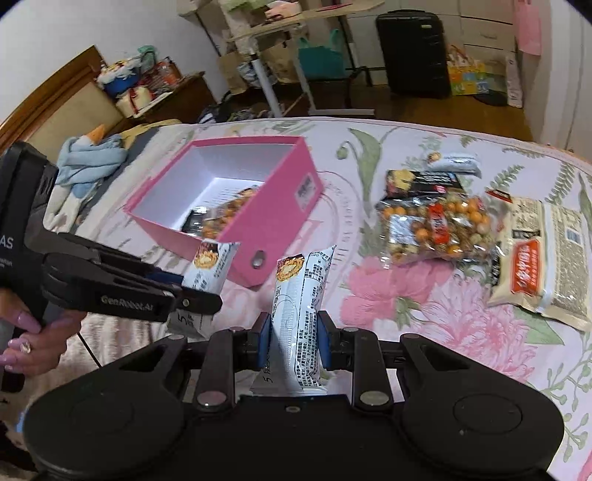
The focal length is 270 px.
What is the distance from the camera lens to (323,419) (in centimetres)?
5.2

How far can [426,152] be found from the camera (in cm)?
42.1

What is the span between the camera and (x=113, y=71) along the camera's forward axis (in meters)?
0.963

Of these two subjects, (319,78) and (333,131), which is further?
(319,78)

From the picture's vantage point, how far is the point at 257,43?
123.7 cm

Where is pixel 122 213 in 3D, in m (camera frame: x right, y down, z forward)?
(-0.498, -0.133, 0.707)

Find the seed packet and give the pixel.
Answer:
(544, 259)

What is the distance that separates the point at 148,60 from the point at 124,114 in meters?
0.380

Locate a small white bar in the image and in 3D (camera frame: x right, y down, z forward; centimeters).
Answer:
(453,163), at (25.4, -14.8, 35.9)

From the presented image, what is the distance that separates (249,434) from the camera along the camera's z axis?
0.156 ft

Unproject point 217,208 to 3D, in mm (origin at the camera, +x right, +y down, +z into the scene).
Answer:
(-120, -82, 441)

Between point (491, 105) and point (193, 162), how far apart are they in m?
1.613

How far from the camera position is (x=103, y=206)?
80.2 cm

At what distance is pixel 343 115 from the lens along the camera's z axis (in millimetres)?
1354

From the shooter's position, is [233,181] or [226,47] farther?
[226,47]

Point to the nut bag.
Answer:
[222, 218]

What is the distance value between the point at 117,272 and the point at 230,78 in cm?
203.3

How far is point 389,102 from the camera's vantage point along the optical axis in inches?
53.01

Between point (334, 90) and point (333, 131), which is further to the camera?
point (334, 90)

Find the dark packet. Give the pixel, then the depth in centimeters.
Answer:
[422, 183], 35.1 centimeters

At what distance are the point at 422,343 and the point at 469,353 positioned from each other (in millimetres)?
219
